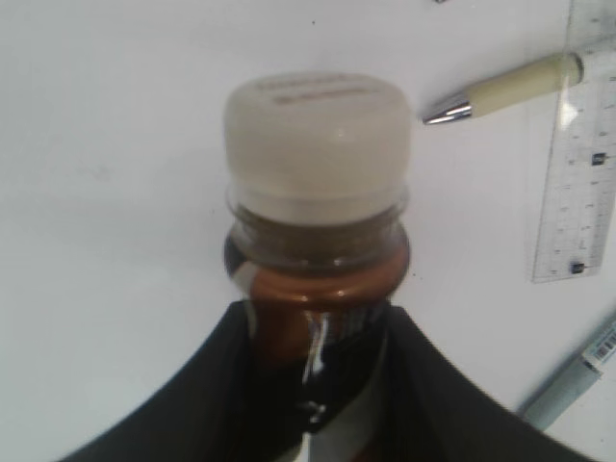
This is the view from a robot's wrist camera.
Is pixel 33,445 farther from the camera than pixel 307,56, or is it the other way around?
Pixel 33,445.

As seen in the photo, which lies farther from the camera: pixel 177,305 or pixel 246,445?
Pixel 177,305.

What distance separates pixel 307,56 from pixel 370,365? Answer in centimetres.
11.7cm.

Pick the nearer of pixel 444,432 and pixel 370,365.
Pixel 444,432.

How far from the camera would you say pixel 416,375 is? Answer in centimetres.
8.5cm.

